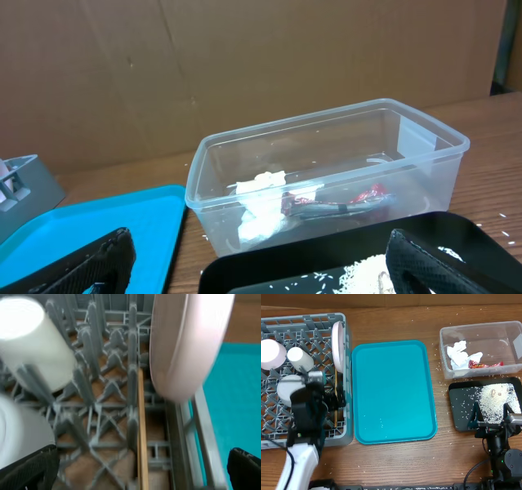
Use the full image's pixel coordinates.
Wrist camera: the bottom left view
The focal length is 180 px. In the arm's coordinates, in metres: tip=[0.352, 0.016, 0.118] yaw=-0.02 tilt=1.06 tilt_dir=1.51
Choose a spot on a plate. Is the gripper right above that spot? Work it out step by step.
Plate: pixel (188, 343)
Going straight down, the gripper lands at: (136, 481)
Error right in the picture: about 0.028 m
Error up in the picture: about 0.066 m
Picture right, in the arm's axes = (cos(yaw), sin(yaw)) = (cos(-0.02), sin(-0.02)) = (1.000, -0.020)
Picture up, in the arm's axes = (-sin(yaw), cos(yaw)) = (0.020, 1.000)
Move = error right * picture right + error up * picture up = 0.028 * (1.000, -0.020) + 0.066 * (0.020, 1.000) = (0.029, 0.065) m
New position = tip + move = (0.352, 0.016) + (0.029, 0.065) = (0.381, 0.081) m
Length of the move = sqrt(0.029^2 + 0.065^2) = 0.071 m
Lined up (within 0.02 m)? 0.071 >= 0.02, so no
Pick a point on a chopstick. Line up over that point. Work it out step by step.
Chopstick: pixel (143, 429)
Going straight down, the gripper lands at: (136, 481)
Error right in the picture: about 0.006 m
Error up in the picture: about 0.050 m
Picture right, in the arm's axes = (cos(yaw), sin(yaw)) = (cos(-0.02), sin(-0.02)) = (1.000, -0.020)
Picture up, in the arm's axes = (-sin(yaw), cos(yaw)) = (0.020, 1.000)
Move = error right * picture right + error up * picture up = 0.006 * (1.000, -0.020) + 0.050 * (0.020, 1.000) = (0.007, 0.050) m
New position = tip + move = (0.352, 0.016) + (0.007, 0.050) = (0.359, 0.066) m
Length of the move = sqrt(0.007^2 + 0.050^2) = 0.050 m
Lined up before the move (within 0.02 m)? 0.050 >= 0.02, so no
